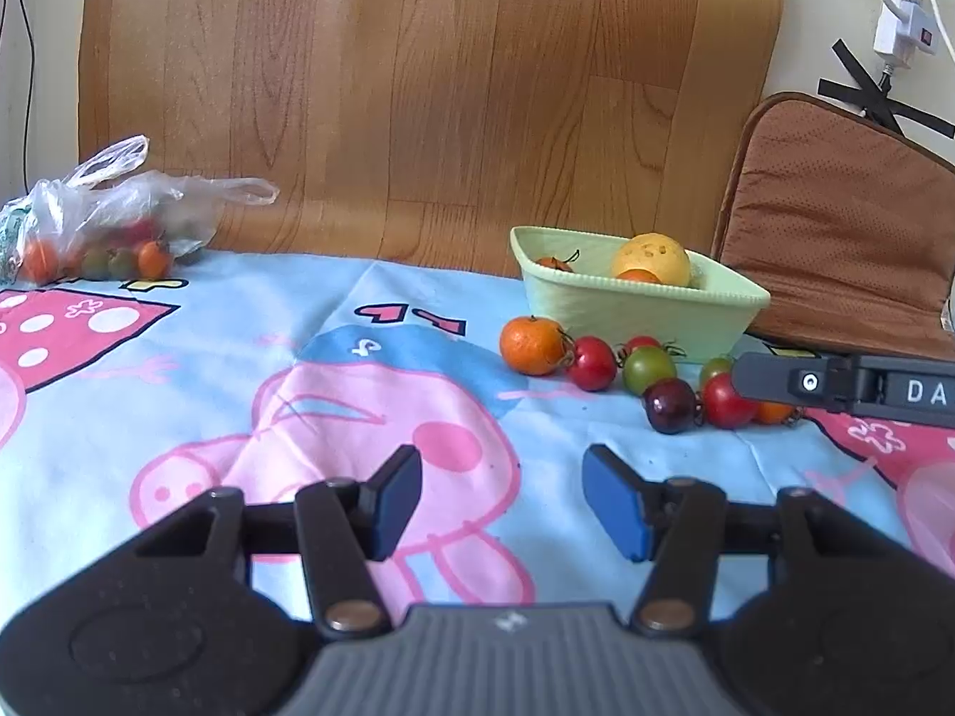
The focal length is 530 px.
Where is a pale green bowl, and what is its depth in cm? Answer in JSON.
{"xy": [640, 306], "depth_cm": 30.9}
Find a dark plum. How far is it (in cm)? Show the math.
Position in the image: (670, 406)
Edge pixels: (664, 379), (680, 432)
Apparent size = sqrt((680 - 664)**2 + (432 - 379)**2) = 55 px
True size ~ 2.8 cm
Depth = focal length * true size / apparent size = 530 * 2.8 / 55 = 27.0 cm
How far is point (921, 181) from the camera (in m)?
0.47
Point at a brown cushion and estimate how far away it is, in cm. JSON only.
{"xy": [847, 242], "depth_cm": 50.0}
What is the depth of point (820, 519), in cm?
8.1
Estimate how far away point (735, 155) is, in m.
0.48
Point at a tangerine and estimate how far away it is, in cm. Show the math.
Position in the image: (533, 345)
Edge pixels: (498, 346), (565, 346)
Apparent size = 565 - 498 = 67 px
True size ~ 3.7 cm
Depth = focal length * true size / apparent size = 530 * 3.7 / 67 = 29.3 cm
